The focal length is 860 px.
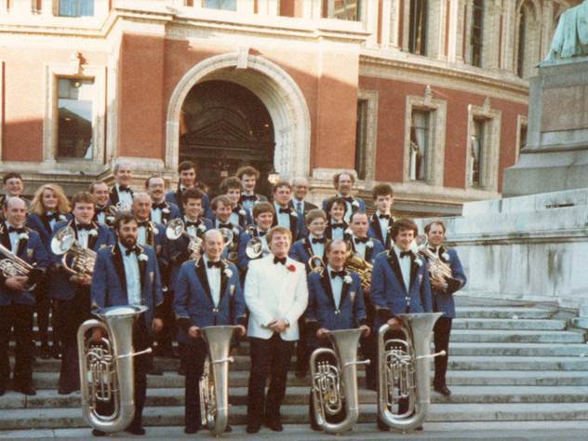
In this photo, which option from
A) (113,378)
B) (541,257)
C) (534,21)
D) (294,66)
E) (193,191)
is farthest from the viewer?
(534,21)

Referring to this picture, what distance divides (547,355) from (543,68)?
17.9 feet

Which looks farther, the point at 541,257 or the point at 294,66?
the point at 294,66

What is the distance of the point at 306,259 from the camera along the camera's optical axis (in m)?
9.63

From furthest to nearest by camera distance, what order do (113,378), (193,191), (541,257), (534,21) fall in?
(534,21) > (541,257) > (193,191) > (113,378)

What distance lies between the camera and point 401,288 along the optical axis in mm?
8809

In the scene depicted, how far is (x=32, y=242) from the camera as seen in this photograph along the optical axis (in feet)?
29.1

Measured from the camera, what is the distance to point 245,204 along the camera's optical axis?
1152 cm

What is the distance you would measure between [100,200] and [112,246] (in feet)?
6.92

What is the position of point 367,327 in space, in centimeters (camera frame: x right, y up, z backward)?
(72, -106, -846)

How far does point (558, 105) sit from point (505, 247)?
104 inches

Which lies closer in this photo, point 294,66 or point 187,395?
point 187,395

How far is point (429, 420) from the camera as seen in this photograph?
8970 mm

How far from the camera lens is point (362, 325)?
29.2ft

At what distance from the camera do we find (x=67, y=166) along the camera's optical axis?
29.9 m

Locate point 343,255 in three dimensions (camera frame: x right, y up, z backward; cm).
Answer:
(51, -36, -877)

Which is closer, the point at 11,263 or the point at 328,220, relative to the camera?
the point at 11,263

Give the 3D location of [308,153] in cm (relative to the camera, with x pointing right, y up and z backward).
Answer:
(48, 220, -2839)

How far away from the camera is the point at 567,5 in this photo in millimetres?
40367

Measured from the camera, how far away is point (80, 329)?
309 inches

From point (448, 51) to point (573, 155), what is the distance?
2308cm

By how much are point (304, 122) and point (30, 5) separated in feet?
34.2

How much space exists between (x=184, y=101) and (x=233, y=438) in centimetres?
2267
